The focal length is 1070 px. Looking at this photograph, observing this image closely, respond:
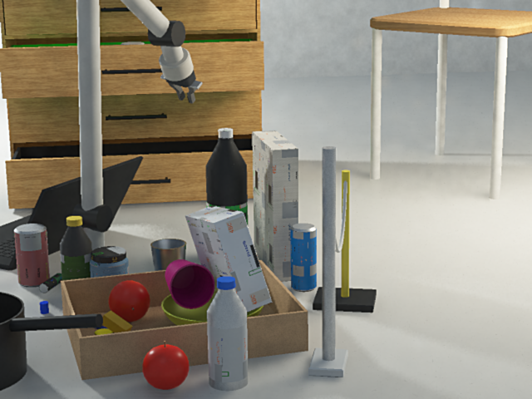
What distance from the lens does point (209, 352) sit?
175.4 centimetres

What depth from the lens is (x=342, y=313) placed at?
207.9 cm

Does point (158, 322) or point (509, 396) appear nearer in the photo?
point (509, 396)

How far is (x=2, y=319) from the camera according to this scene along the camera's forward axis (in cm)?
189.7

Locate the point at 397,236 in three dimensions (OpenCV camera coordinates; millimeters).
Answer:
(314, 88, 2560)

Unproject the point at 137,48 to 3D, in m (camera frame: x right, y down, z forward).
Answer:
(-0.332, -0.390, 2.776)

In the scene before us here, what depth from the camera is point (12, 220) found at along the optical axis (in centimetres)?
273.4

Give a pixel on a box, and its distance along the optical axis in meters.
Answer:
(229, 253), 1.878 meters

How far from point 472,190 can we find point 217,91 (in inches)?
29.69

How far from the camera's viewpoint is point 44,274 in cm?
225.1

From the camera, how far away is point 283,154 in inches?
86.21

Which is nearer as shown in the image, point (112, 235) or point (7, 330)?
point (7, 330)

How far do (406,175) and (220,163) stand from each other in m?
1.024

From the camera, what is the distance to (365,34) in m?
4.957

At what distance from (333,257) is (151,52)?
1.182m

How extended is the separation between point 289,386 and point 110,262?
0.508m

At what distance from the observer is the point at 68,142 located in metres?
3.287

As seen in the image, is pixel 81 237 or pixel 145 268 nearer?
pixel 81 237

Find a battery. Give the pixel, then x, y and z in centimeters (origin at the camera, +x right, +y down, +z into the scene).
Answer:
(51,283), at (-44.5, 17.3, 222.2)
